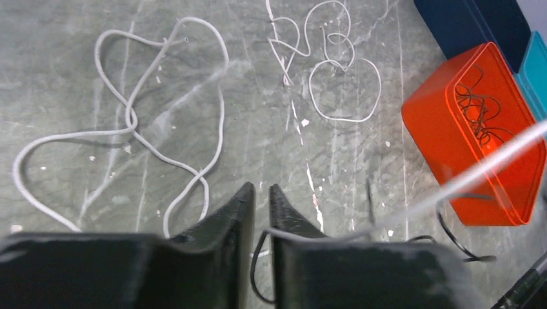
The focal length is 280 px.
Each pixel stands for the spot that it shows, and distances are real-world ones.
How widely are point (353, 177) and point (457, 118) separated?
12.9 cm

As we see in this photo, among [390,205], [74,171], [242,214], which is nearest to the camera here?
[242,214]

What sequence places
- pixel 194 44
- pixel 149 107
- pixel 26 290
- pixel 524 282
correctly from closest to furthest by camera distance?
pixel 26 290 < pixel 149 107 < pixel 194 44 < pixel 524 282

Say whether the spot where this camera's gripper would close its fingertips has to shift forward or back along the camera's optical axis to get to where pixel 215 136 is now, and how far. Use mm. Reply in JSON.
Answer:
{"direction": "forward", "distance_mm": 54}

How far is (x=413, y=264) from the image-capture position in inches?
1.26

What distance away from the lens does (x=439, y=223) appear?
32.3cm

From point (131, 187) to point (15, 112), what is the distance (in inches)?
2.78

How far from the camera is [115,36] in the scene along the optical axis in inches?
7.19

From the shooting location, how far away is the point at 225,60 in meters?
0.222

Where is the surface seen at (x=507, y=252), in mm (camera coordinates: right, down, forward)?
(333, 137, 390)

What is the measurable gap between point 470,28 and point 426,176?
0.227m

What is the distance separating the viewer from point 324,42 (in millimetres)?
286

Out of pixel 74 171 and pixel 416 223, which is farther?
pixel 416 223

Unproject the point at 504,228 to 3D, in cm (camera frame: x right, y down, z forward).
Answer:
(33.7, 10.5, 40.1)

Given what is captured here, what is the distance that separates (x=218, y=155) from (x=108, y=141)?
69 millimetres

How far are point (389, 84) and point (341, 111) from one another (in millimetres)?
97

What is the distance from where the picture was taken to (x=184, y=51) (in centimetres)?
20.5

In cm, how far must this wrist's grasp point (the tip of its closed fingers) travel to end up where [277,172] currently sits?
7.6

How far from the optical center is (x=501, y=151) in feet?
1.424

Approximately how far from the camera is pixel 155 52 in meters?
0.194

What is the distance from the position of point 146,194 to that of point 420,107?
0.953 feet

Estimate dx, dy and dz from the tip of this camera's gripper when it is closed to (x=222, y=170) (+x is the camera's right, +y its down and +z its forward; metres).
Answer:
(-0.030, -0.007, 0.052)

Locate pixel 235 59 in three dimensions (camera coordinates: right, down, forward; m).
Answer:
(-0.031, -0.079, 0.226)

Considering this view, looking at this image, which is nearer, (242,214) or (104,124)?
(242,214)

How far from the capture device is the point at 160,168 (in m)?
0.180

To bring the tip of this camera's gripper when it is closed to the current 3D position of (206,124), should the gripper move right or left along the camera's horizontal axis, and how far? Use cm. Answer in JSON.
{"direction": "left", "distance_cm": 4.2}

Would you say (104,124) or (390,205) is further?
(390,205)
